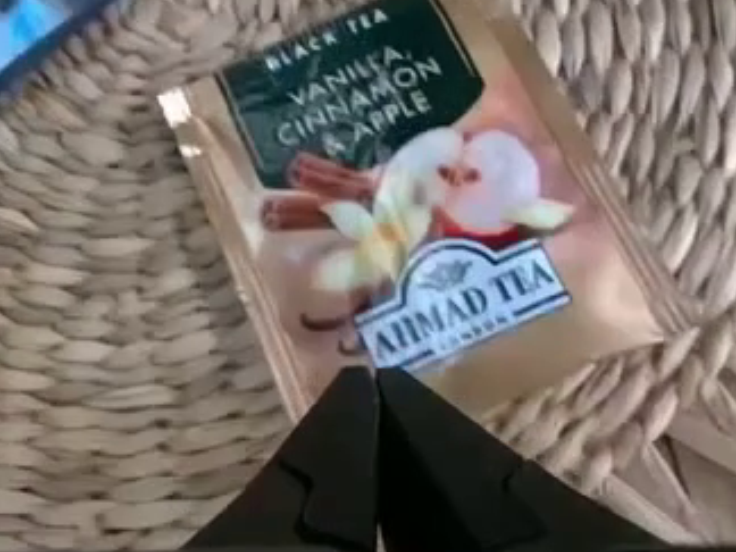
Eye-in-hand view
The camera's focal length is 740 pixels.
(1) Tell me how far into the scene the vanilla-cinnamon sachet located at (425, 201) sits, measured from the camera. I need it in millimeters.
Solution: 126 mm
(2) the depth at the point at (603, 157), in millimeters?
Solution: 129 mm
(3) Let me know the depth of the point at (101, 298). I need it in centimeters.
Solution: 13.3 cm
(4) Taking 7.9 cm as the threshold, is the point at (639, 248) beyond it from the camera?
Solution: yes
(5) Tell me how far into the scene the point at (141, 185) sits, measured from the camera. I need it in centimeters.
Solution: 13.9 cm
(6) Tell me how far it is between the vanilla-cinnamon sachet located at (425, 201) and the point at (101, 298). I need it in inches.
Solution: 2.4 in
